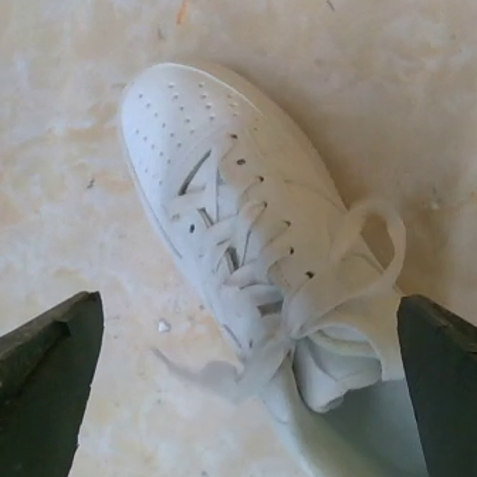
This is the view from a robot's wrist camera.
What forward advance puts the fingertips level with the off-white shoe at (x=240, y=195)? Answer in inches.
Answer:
Something like 3.2 inches.
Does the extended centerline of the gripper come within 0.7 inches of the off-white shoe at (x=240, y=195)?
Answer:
No
